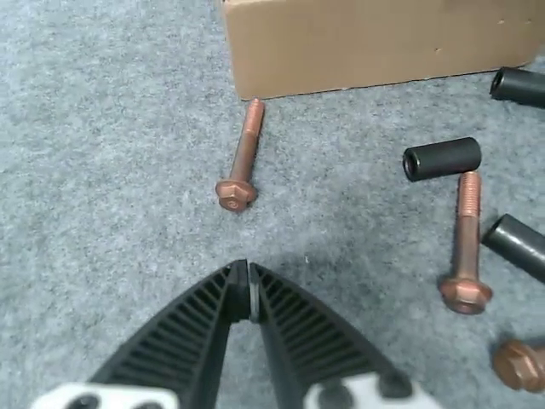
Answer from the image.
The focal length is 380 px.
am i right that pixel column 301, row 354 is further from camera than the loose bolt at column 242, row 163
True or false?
false
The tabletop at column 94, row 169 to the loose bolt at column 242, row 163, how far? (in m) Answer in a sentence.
In the real scene, the tabletop at column 94, row 169 and the loose bolt at column 242, row 163 are separated by 0.087 m, point to point.
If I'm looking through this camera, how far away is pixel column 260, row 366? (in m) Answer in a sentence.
The z-distance from the camera to pixel column 260, row 366 is 0.167 m.
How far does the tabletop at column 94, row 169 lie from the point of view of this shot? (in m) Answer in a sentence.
The tabletop at column 94, row 169 is at a depth of 0.220 m.
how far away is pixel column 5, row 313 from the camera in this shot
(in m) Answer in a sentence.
The z-distance from the camera to pixel column 5, row 313 is 0.183 m.
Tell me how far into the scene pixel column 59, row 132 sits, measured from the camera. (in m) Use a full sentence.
The distance between the camera and pixel column 59, row 132 comes out to 0.235 m.
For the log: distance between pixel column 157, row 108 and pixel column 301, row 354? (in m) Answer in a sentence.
The distance from pixel column 157, row 108 to pixel column 301, row 354 is 0.195 m.
